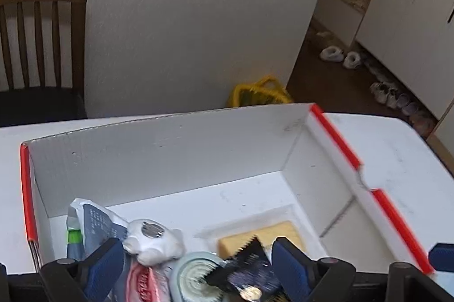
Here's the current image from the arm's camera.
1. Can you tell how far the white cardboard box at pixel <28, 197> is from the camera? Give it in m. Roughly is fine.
0.21 m from the camera.
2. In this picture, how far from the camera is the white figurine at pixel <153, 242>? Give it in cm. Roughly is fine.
26 cm.
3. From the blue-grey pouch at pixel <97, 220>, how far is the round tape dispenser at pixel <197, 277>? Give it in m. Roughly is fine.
I'd say 0.09 m.
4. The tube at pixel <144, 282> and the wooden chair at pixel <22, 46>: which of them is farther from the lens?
It's the wooden chair.
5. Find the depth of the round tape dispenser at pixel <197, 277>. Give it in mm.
261 mm, roughly.
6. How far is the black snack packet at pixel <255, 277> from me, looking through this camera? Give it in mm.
About 235 mm from the camera.
